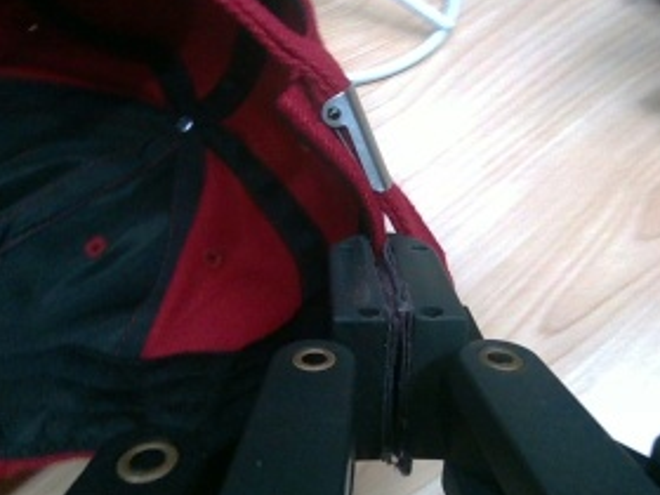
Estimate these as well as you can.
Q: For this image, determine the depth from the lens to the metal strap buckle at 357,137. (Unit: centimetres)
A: 12.1 centimetres
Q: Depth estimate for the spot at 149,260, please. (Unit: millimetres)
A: 188 millimetres
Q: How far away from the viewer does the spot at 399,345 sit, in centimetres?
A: 8.4 centimetres
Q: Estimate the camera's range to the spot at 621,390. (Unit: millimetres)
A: 168 millimetres
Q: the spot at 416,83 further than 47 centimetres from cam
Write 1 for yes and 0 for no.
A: 0
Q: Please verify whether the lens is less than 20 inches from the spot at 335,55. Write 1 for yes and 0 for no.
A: 1
